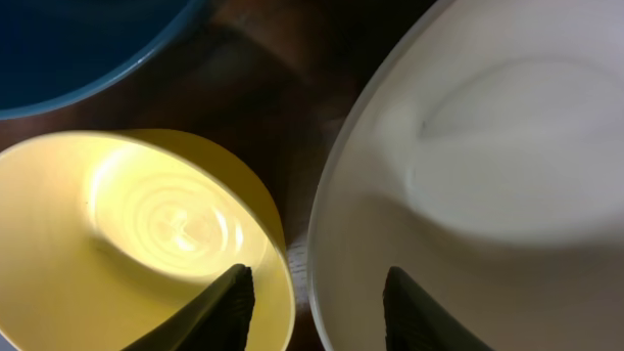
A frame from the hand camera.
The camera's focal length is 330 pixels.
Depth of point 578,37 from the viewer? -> roughly 118 millimeters
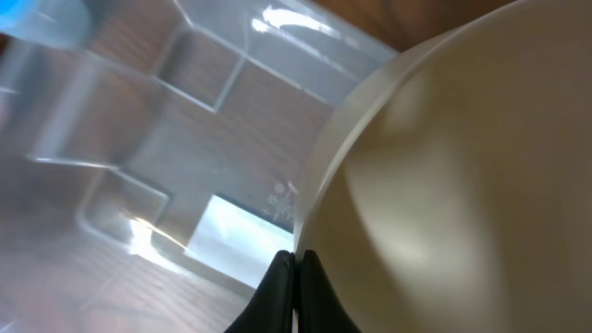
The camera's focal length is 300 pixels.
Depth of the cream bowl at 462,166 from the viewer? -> roughly 140 millimeters
